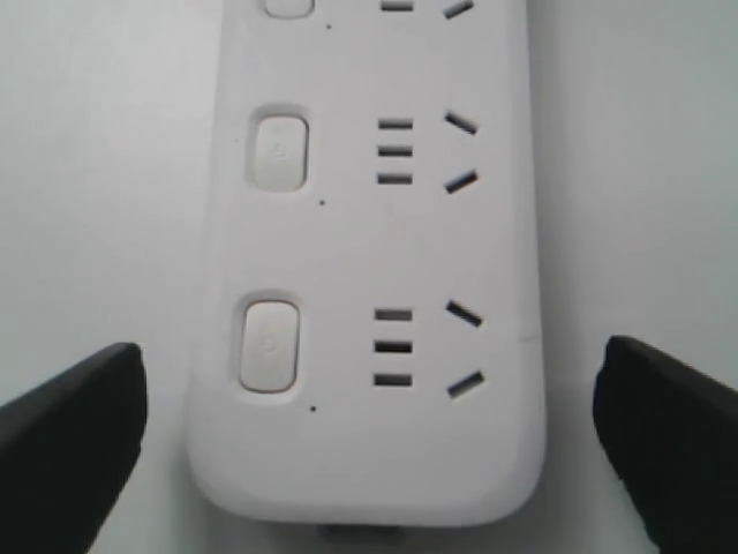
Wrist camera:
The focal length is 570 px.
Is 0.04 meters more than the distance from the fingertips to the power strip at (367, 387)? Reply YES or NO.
YES
